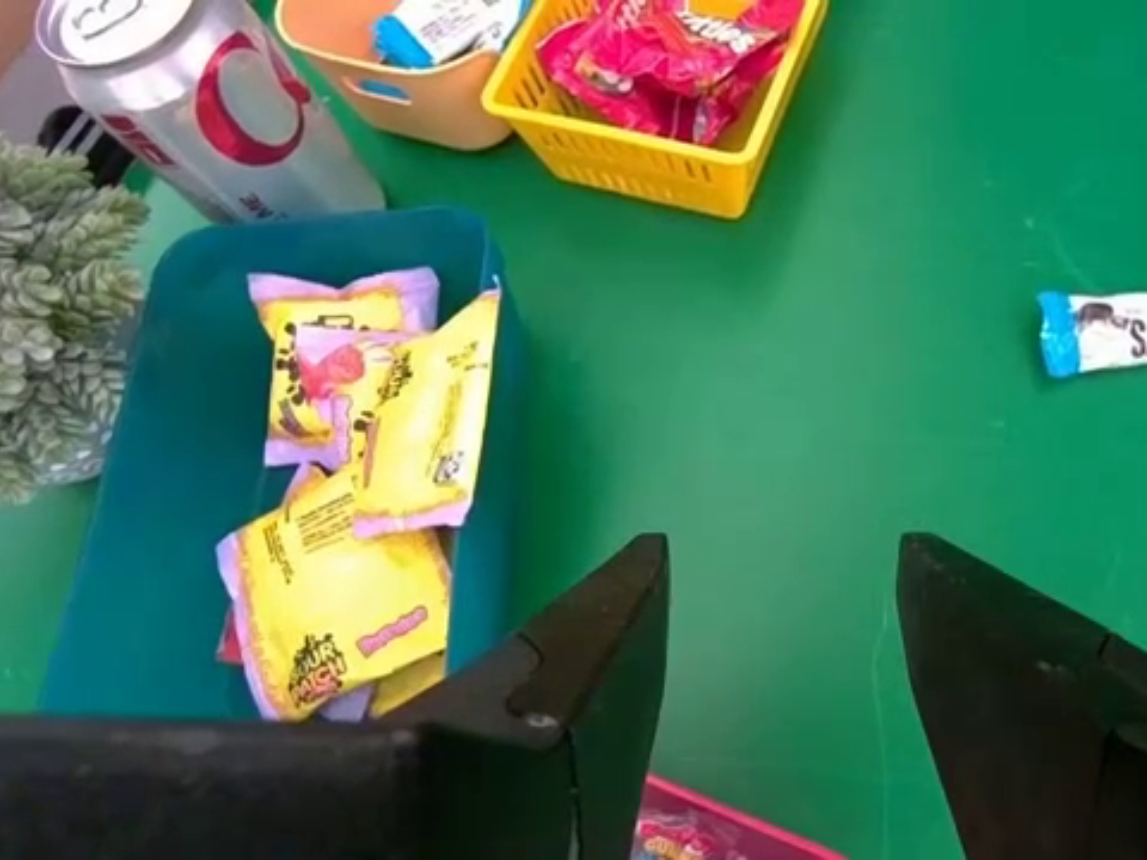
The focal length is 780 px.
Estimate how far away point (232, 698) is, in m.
0.281
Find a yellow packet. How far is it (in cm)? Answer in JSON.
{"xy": [340, 598], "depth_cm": 26.4}
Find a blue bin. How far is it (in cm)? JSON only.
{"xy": [187, 486], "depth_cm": 28.2}
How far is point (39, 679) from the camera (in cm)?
29.9
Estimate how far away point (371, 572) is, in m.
0.266
